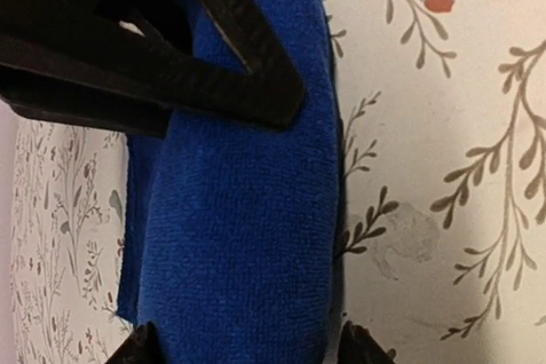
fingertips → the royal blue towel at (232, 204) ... 39 millimeters
